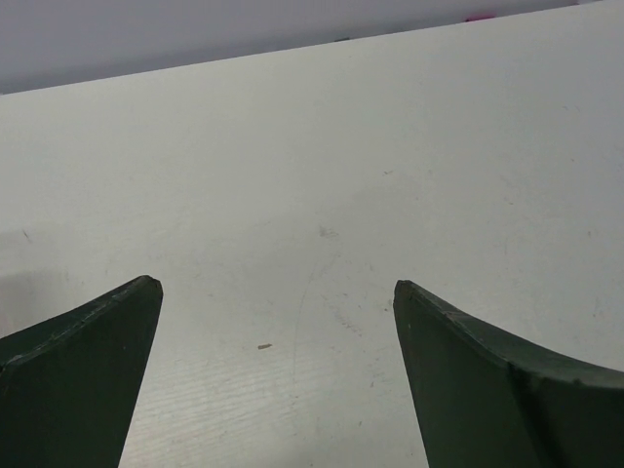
How far away from the viewer does the surface at 518,338 sit?
(a) 7.8 in
(b) 1.7 in
(c) 3.6 in
(d) 16.7 in
=> c
What's the z-distance of the surface at 141,97 from the camera?
(a) 19.0 in
(b) 34.8 in
(c) 10.4 in
=> a
Quick one: depth of the surface at 413,232?
(a) 36.7 in
(b) 17.4 in
=> b
